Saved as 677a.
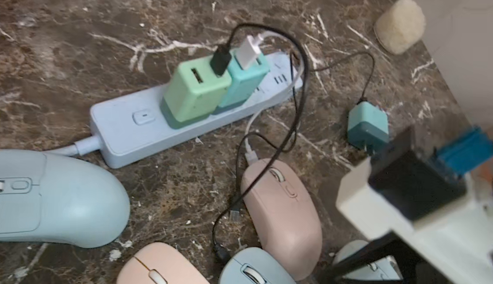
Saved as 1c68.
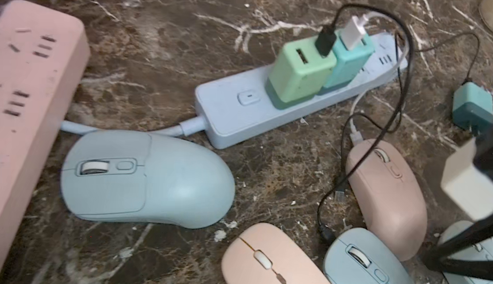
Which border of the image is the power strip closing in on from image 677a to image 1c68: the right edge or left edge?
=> right edge
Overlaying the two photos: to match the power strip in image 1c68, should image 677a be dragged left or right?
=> right
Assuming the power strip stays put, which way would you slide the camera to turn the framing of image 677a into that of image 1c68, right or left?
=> left
